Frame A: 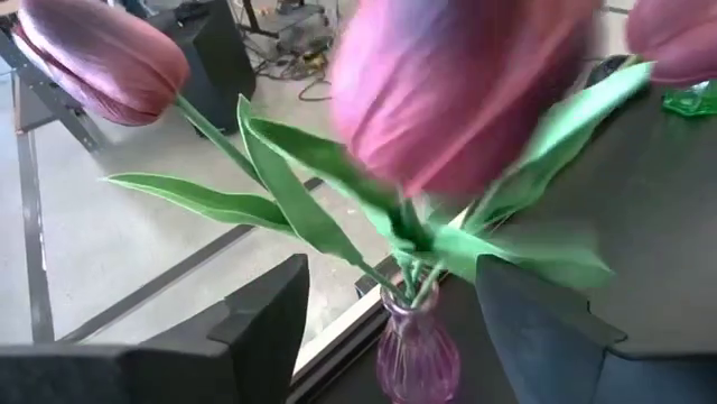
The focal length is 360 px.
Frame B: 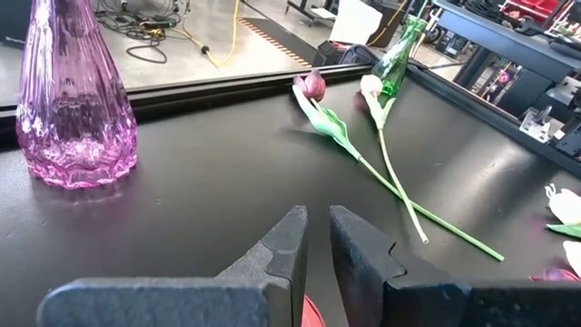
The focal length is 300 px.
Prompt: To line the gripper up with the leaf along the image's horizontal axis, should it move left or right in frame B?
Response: right

